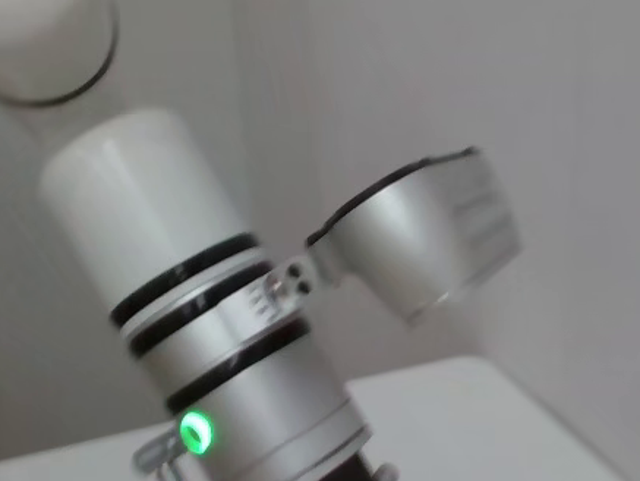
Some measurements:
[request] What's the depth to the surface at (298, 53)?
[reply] approx. 1.089 m
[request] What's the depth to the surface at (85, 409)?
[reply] approx. 1.323 m
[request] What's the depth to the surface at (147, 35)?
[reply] approx. 1.210 m
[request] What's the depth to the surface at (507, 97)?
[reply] approx. 0.725 m
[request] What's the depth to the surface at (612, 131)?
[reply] approx. 0.618 m
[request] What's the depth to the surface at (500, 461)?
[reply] approx. 0.718 m
